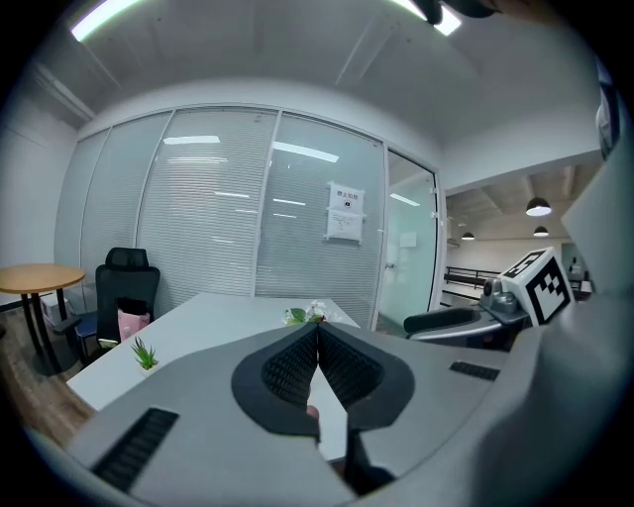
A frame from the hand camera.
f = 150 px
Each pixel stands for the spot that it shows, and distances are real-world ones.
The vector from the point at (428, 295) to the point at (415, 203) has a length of one hundred twenty-four centimetres.
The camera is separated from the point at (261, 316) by seventy-four centimetres.
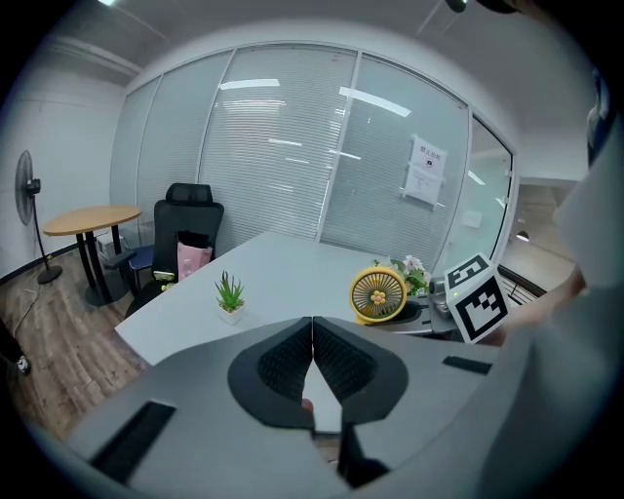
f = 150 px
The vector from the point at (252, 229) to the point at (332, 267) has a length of seventy-two centimetres.
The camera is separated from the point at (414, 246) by one hundred five centimetres.
